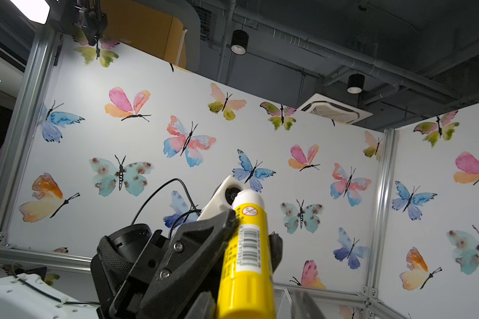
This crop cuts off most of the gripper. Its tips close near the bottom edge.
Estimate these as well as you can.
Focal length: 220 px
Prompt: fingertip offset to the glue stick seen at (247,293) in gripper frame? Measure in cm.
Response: left: 0.1 centimetres; up: 0.9 centimetres; back: 0.1 centimetres

